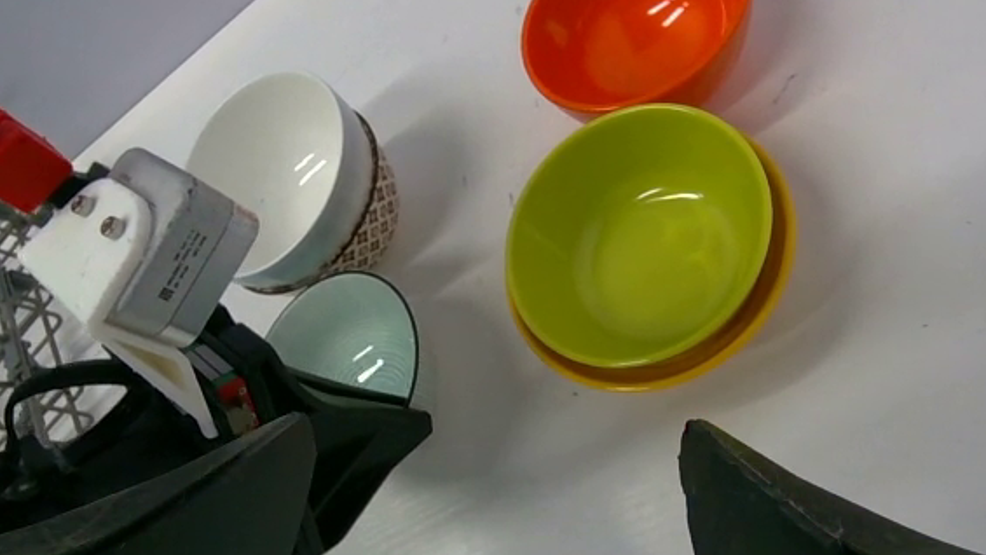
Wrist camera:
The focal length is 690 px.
What side-to-side motion aligns the claw with the yellow bowl at (x=643, y=370), in inches? Reply in plain English.
Answer: It comes to 2.1 inches to the right.
How far ahead of the fingertips, in the direction they point, is the lime bowl at (x=643, y=231), in inches? Reply in plain English.
Answer: Around 6.5 inches to go.
From the wrist camera view, is the red bowl at (x=634, y=21) on the gripper's left side?
Answer: no
What's the range from the camera to the yellow bowl at (x=643, y=370), in inches? Reply in plain English.
Answer: The depth is 10.5 inches.
What is the Euclidean distance from the gripper fingertips to the white bowl at (x=285, y=171), in inches? Reply in plain English.
Answer: Close to 11.6 inches.
does the gripper's pointing line pass within 2 inches of the lime bowl at (x=643, y=231)
Answer: no
